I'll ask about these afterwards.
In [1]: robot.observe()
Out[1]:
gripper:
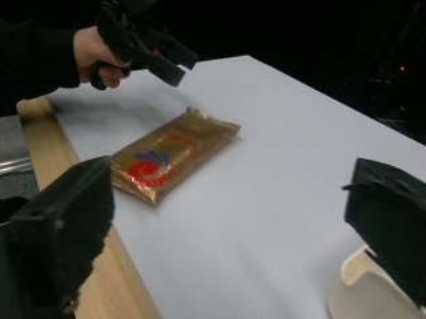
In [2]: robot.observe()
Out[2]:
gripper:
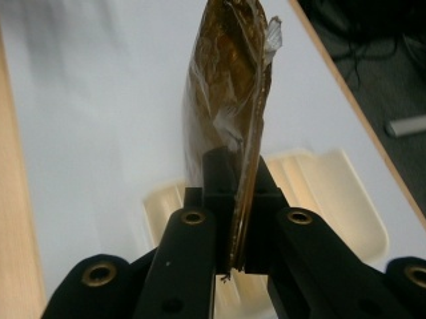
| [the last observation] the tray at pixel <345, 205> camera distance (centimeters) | 34.0 |
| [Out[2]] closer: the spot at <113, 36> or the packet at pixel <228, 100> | packet at pixel <228, 100> |
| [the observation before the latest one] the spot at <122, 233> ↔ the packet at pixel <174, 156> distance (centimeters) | 11.0 |
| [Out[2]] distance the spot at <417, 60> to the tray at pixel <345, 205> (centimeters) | 181.4 |
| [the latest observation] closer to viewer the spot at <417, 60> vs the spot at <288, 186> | spot at <288, 186> |
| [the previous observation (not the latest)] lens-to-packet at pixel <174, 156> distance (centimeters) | 35.0 |
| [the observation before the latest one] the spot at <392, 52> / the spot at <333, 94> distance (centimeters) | 42.4 |
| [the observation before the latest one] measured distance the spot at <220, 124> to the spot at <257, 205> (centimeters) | 14.9 |
